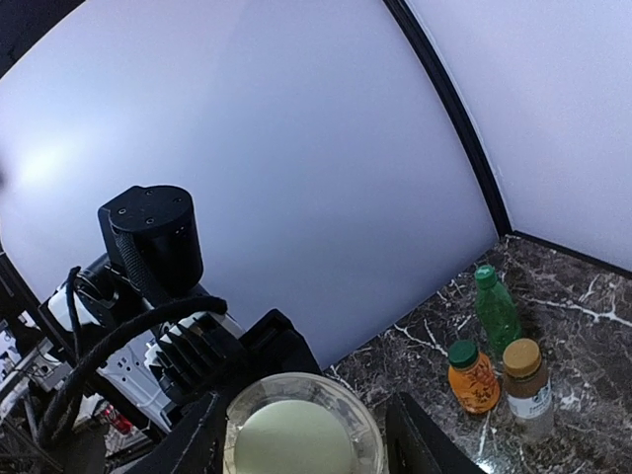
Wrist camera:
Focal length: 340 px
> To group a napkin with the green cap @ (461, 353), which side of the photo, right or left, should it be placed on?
right
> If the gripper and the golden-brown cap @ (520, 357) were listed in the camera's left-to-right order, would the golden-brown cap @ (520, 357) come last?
yes
